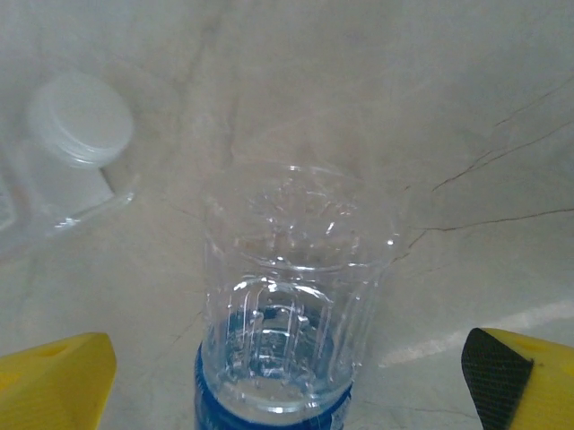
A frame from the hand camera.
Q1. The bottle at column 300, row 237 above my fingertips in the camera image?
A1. Yes.

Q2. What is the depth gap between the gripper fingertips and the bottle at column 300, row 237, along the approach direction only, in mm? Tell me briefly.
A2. Around 69 millimeters to go.

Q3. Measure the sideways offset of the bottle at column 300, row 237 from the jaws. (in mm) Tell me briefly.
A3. Roughly 6 millimeters right.

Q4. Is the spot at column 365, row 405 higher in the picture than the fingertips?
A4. No.

